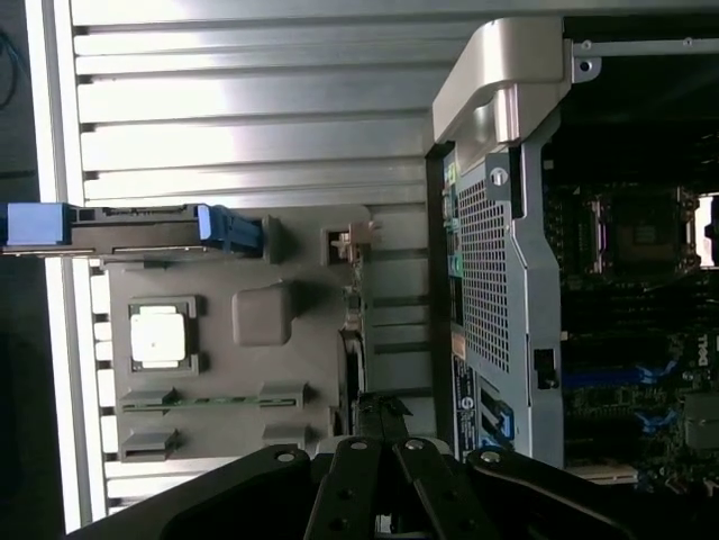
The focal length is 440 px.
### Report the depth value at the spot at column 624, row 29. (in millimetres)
It's roughly 208 mm from the lens.

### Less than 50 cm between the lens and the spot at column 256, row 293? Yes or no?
yes

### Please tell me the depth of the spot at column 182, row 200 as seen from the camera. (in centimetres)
It's about 37.1 cm away.

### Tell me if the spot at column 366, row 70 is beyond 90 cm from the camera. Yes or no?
no

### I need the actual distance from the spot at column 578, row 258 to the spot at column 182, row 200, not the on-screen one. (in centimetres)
About 33.3 cm, straight-line.

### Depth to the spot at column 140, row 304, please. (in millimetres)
355 mm from the camera.

